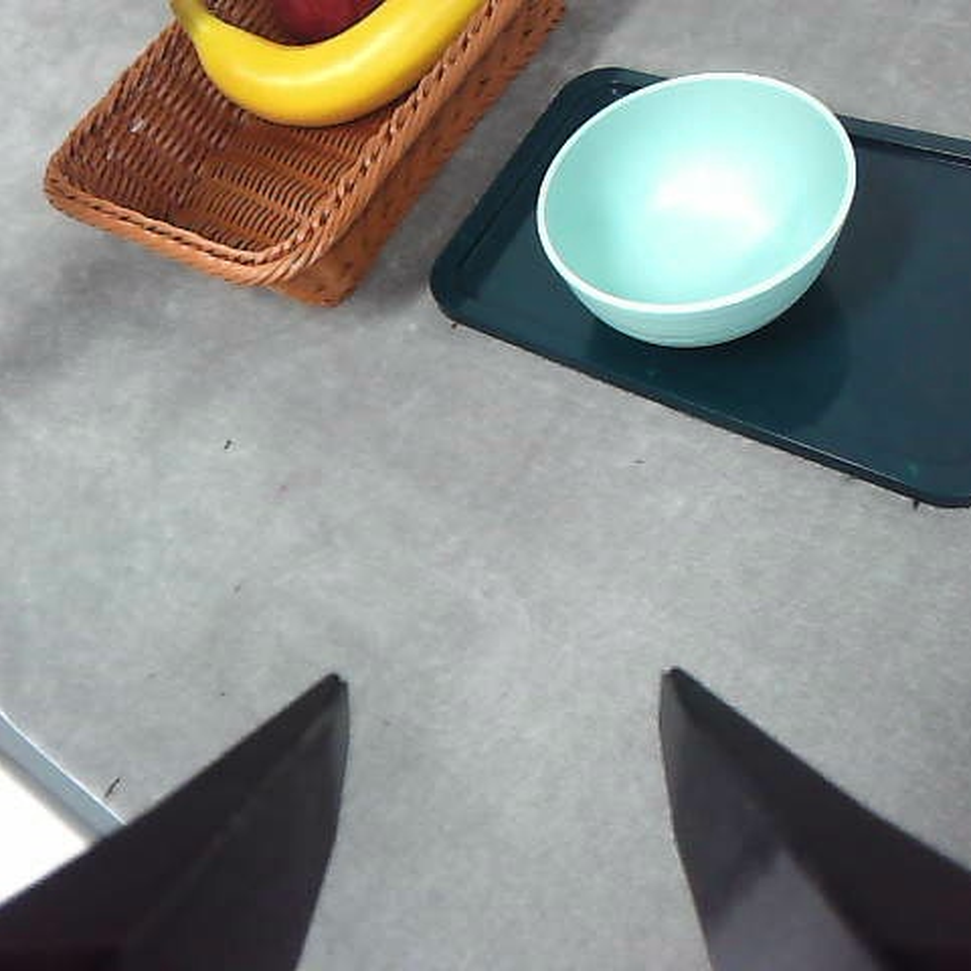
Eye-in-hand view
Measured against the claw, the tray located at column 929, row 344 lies right.
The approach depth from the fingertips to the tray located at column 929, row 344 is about 0.246 metres.
